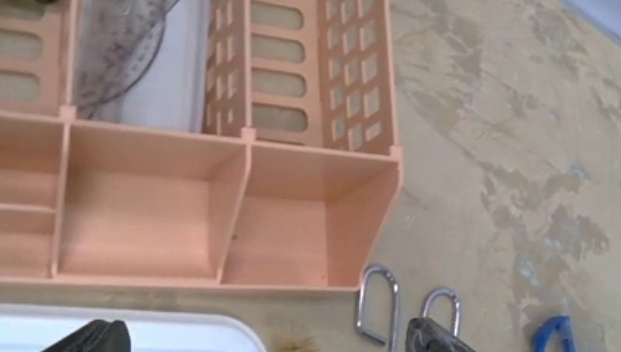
How much distance separates the camera from pixel 180,94 in mm? Tell me briefly. Looks like 333mm.
How much distance separates the camera from pixel 320,80 in mm? Tell me briefly. Looks like 421mm.
How much distance separates the camera from pixel 498,190 in mm? Tell me briefly. Looks like 466mm.
